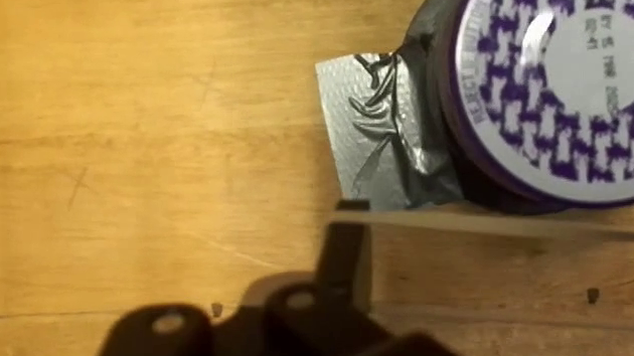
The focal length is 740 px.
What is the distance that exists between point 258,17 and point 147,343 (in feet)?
0.70

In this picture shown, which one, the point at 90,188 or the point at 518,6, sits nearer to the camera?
the point at 518,6

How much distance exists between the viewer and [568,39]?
6.07 inches

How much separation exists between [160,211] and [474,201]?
0.419ft

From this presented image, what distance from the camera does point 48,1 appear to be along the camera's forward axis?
0.32m

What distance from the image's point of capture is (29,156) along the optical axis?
1.057 feet

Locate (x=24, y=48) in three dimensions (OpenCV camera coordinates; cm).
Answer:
(-11.7, -5.3, 31.8)

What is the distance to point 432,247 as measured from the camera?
29.9 cm

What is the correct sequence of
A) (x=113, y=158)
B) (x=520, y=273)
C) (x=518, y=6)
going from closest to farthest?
1. (x=518, y=6)
2. (x=520, y=273)
3. (x=113, y=158)

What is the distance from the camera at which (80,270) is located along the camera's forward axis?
323mm

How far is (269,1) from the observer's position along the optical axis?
0.984 feet

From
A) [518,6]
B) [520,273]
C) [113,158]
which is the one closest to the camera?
[518,6]

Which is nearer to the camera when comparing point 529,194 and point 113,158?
point 529,194

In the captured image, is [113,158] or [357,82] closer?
[357,82]

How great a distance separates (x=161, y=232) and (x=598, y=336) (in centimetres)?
18.2

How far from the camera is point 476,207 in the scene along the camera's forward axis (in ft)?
0.97

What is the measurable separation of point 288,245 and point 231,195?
3.1 centimetres

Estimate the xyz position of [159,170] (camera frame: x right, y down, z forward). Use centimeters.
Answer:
(-6.3, -0.4, 31.4)

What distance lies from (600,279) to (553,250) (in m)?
0.02

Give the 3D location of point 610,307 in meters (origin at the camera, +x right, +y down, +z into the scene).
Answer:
(0.118, 0.053, 0.290)

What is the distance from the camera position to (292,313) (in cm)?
11.0

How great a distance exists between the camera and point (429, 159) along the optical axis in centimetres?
29.1

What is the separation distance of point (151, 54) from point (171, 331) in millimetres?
219
